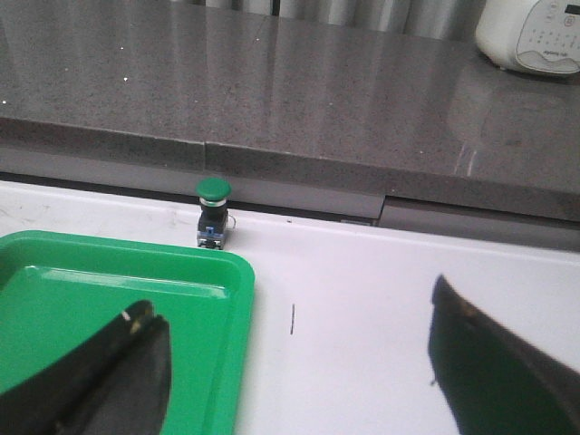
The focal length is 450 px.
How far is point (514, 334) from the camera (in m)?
0.09
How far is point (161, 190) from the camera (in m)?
0.58
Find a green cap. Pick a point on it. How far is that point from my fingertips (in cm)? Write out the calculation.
Where the fingertips would meet: at (298, 329), depth ≈ 11.7 cm
Green cap: at (212, 189), depth ≈ 48.1 cm
Ahead = object depth - fingertip depth = 48.1 - 11.7 = 36.4 cm
Right of the fingertips ≈ -8.3 cm
Down from the fingertips ≈ -5.0 cm
Distance = sqrt(ahead^2 + right^2 + down^2) = sqrt(36.4^2 + (-8.3)^2 + (-5.0)^2) = 37.7 cm
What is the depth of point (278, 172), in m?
0.54
